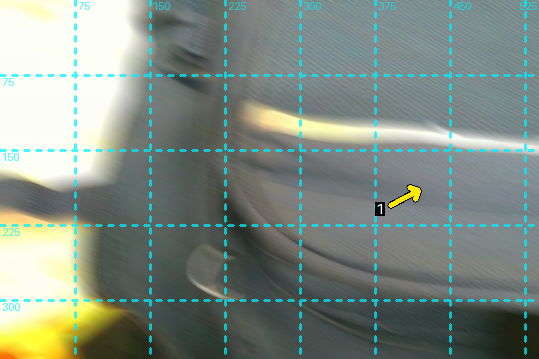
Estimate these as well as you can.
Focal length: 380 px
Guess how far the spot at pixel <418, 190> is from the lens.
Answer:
Approximately 4.1 in
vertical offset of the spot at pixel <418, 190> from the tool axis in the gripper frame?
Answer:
0.9 in up
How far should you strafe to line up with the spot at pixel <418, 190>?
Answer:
1.2 in to the right
